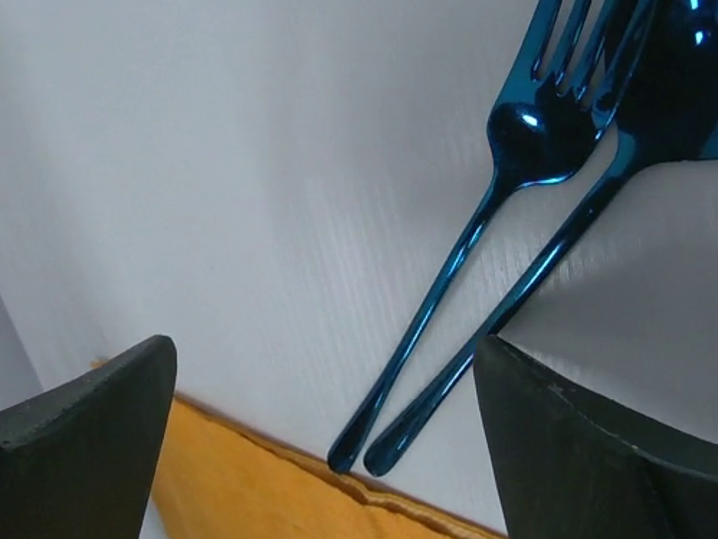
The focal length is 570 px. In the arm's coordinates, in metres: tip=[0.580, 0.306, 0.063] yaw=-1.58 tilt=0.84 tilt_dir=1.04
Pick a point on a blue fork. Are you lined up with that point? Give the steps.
Blue fork: at (448, 274)
Going straight down, the gripper lands at: (402, 295)
Offset right in the image ~ 0.016 m
Offset up in the image ~ 0.013 m
Image right, in the arm's axes = (cos(yaw), sin(yaw)) = (cos(-1.58), sin(-1.58)) = (-0.009, -1.000)
Image up, in the arm's axes = (-sin(yaw), cos(yaw)) = (1.000, -0.009)
Move = offset right * image right + offset up * image up = 0.016 * (-0.009, -1.000) + 0.013 * (1.000, -0.009) = (0.013, -0.016) m
New position = tip + move = (0.580, 0.306) + (0.013, -0.016) = (0.593, 0.290) m
Distance to move = sqrt(0.013**2 + (-0.016)**2) = 0.021 m
Lined up (within 0.02 m)? 0.021 >= 0.02, so no
